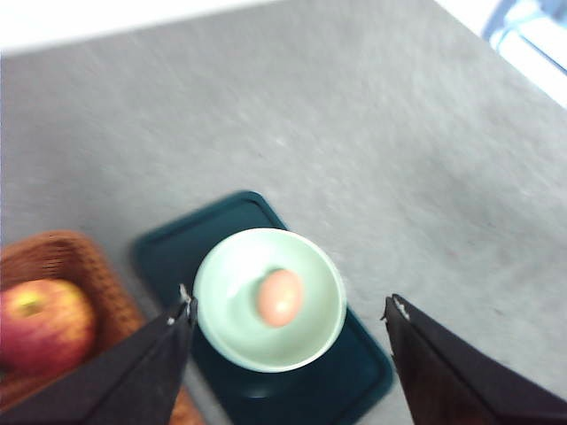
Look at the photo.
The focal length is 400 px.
Operator: Is the egg less than 77mm in width?
[a] No
[b] Yes
Robot: b
Operator: Given the location of the egg at x=281, y=297, what camera-frame translation (left/right, up/down, forward/back) would bring the bowl at x=231, y=305 to it?
[a] right 51mm, up 10mm, back 8mm
[b] left 51mm, up 10mm, back 8mm
Robot: a
